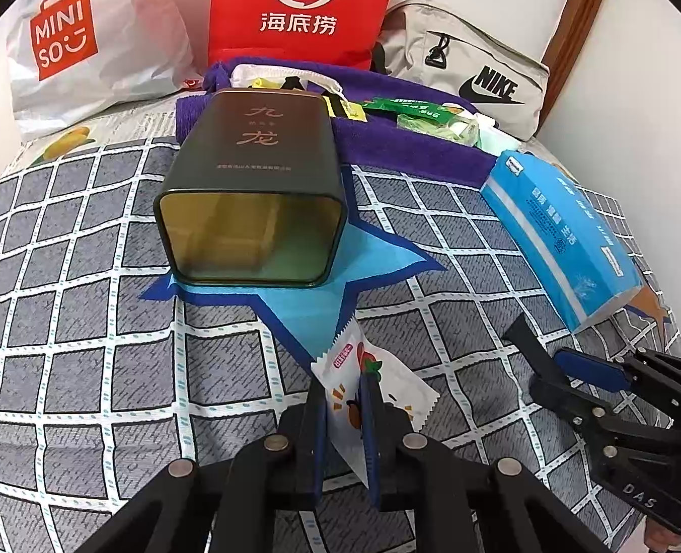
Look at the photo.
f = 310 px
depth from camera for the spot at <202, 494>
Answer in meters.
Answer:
0.06
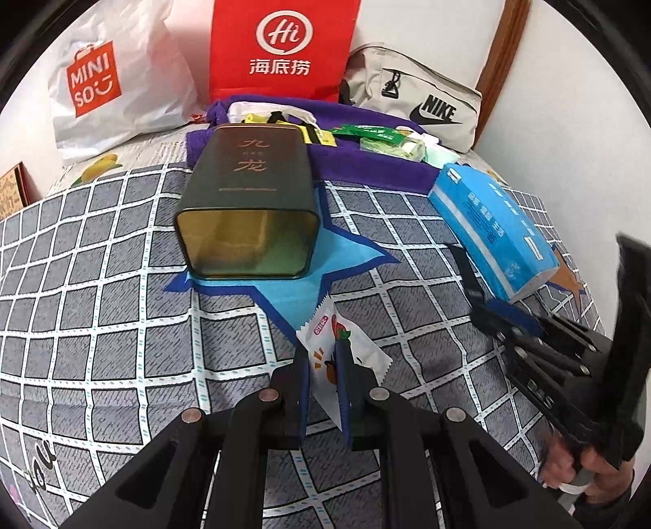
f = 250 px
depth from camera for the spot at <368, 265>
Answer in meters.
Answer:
0.19
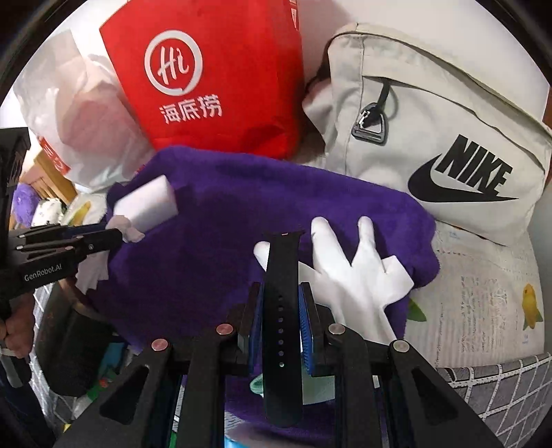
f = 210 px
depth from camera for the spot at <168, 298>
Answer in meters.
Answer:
0.17
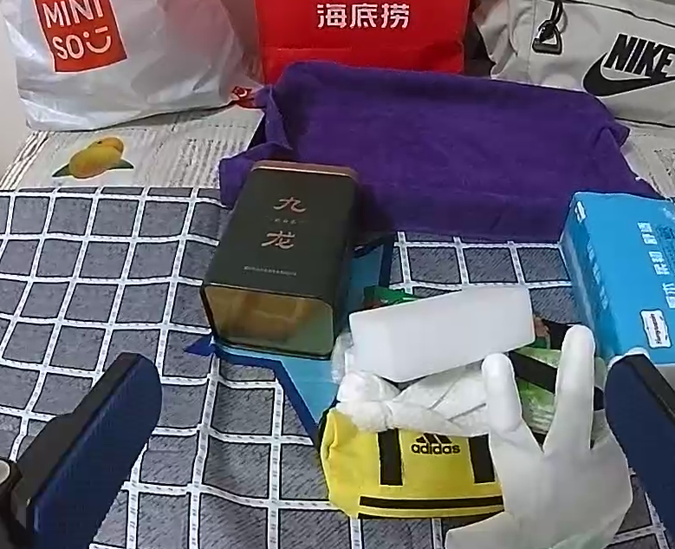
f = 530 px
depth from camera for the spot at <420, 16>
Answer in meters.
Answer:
0.50
